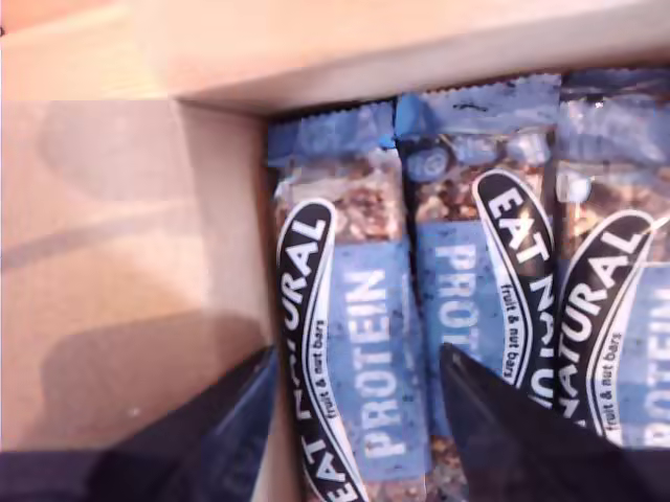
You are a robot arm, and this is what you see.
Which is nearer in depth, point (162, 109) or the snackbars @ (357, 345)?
Point (162, 109)

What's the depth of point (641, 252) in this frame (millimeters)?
Around 125 mm

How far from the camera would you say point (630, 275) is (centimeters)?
Around 12.6 cm

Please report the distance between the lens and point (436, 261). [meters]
Around 0.141 m

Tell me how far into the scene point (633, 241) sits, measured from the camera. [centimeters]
Around 12.5 cm

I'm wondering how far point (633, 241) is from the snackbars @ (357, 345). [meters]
Around 0.079 m

